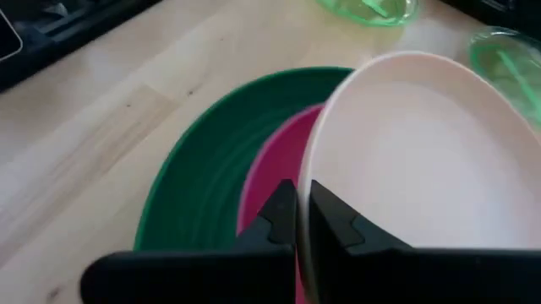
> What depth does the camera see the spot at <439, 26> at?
33.7 centimeters
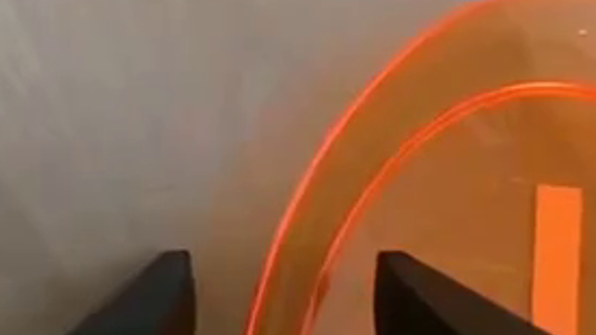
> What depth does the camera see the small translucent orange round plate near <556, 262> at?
15.1 centimeters
